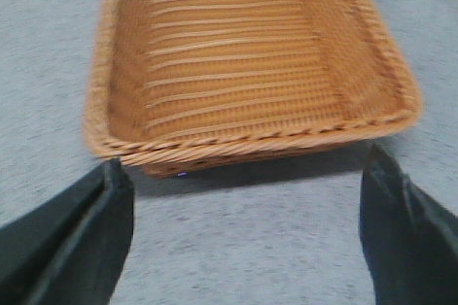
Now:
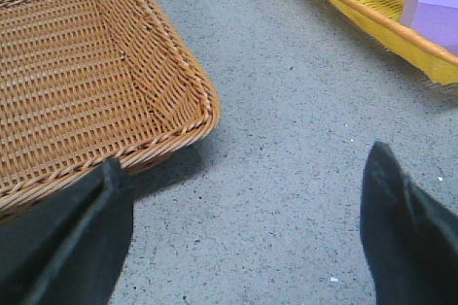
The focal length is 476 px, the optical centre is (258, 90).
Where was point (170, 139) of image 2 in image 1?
[364, 127]
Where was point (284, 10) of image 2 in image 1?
out of view
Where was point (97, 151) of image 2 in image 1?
[287, 121]
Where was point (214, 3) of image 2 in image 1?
out of view
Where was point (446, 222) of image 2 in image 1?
on the gripper
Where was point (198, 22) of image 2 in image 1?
[392, 14]
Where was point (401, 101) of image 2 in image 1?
out of view
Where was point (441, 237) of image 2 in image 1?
on the gripper
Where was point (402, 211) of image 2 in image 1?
on the gripper
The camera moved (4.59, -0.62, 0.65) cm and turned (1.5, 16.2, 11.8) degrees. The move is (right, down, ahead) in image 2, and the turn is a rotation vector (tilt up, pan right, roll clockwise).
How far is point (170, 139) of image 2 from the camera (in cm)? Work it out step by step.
Match in image 1: (364, 127)
Lens distortion: small
Without the rotation = (364, 127) rotated by (-1.5, -16.2, -11.8) degrees = (235, 130)
Parallax in x = 235 - 170 = 65 px
Pixels from centre = 235 - 258 = -23 px
Depth = (focal length * move right - pixels from centre * move ahead) / parallax = (476 * 4.59 - (-23) * 0.65) / 65 = (2184.84 - (-14.95)) / 65 = 2199.79 / 65 = 33.8 cm
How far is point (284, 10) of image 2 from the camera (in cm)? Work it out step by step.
Match in image 1: out of view, so can't triangulate
Depth by eye: about 58.4 cm
